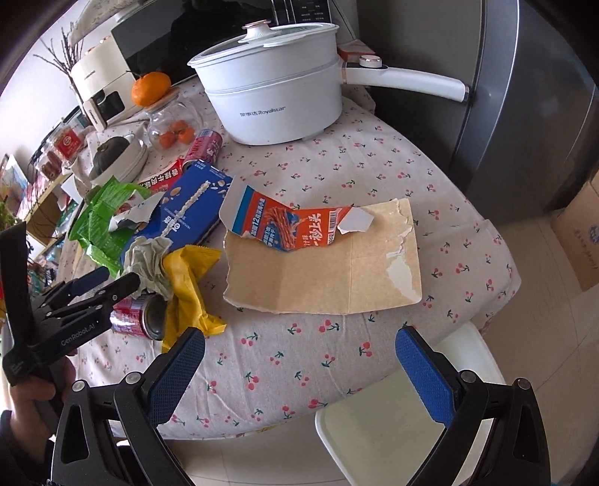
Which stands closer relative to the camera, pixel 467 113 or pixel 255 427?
pixel 255 427

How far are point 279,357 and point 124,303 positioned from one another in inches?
6.94

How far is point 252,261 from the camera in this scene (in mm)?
219

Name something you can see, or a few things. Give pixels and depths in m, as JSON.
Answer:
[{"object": "white pot", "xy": [277, 104], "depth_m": 0.252}, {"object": "white chair", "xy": [393, 429], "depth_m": 0.199}, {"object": "counter", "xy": [337, 172], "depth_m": 0.286}]

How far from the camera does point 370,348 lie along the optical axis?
188mm

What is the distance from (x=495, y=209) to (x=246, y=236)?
0.587 metres

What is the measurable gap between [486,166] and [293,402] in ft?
1.527

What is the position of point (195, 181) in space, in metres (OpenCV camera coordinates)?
(-0.141, -0.109, 0.271)

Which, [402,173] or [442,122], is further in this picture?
[442,122]

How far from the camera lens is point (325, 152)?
30.8cm

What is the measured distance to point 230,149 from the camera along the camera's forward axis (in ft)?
1.158

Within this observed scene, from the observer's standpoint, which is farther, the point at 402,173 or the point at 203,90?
the point at 203,90

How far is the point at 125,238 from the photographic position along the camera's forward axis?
256mm

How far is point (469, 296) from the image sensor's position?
0.607 feet

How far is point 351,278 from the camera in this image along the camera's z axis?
217mm

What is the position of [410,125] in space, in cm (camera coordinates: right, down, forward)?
(27.9, -35.2, 46.4)

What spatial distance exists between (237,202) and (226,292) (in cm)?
9.0

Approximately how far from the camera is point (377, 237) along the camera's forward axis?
0.218m
